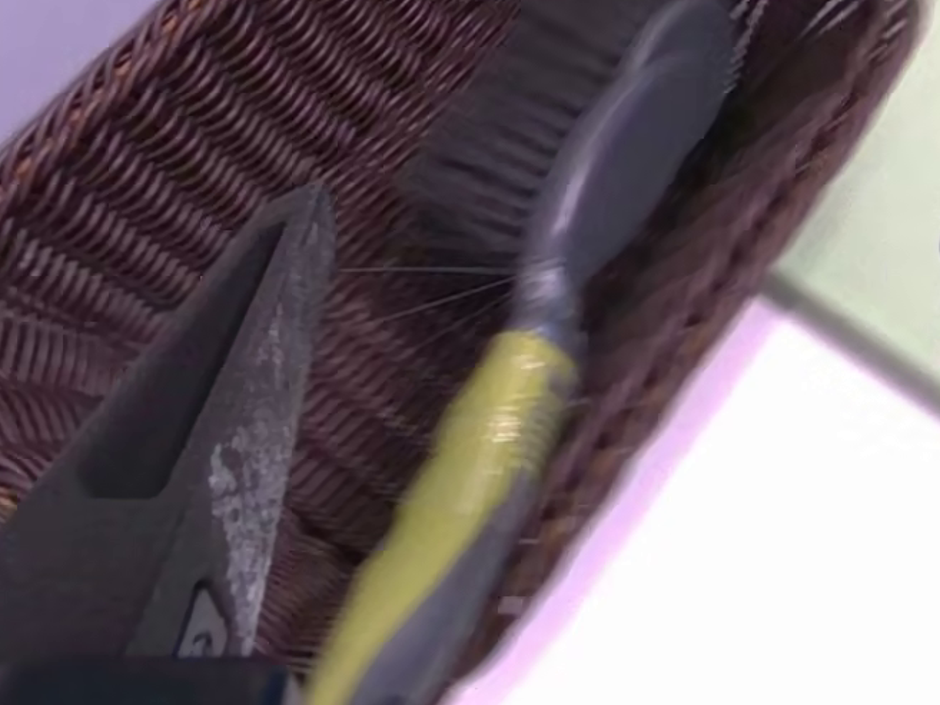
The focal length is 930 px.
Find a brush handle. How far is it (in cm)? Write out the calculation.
Location: (429, 575)
Endpoints: (394, 521), (500, 574)
Size in pixels = √((500 - 394)² + (574 - 521)²) = 119 px
Actual size ≈ 3.0 cm
Distance from the camera = focal length × actual size / size in pixels = 930 × 3.0 / 119 = 23.4 cm
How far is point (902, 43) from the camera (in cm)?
28.4
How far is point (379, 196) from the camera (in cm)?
37.1
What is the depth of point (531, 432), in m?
0.24
